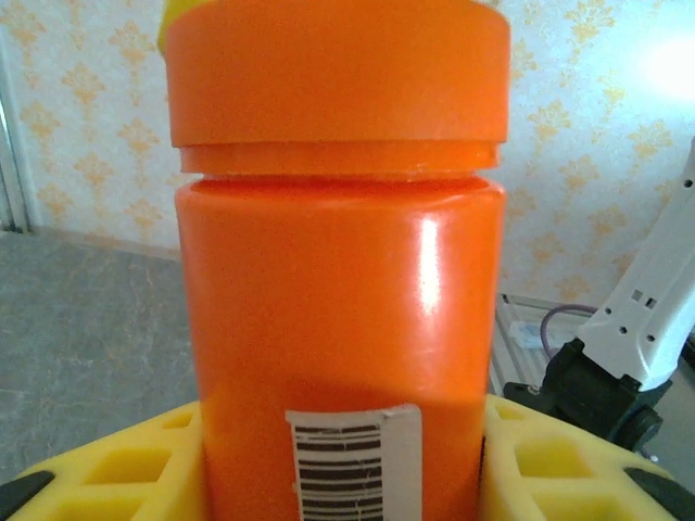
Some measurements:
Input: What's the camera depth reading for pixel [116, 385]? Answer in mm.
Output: 428mm
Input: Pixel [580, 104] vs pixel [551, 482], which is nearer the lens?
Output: Pixel [551, 482]
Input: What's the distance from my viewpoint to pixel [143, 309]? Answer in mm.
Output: 533mm
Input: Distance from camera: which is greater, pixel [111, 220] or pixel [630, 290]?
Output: Pixel [111, 220]
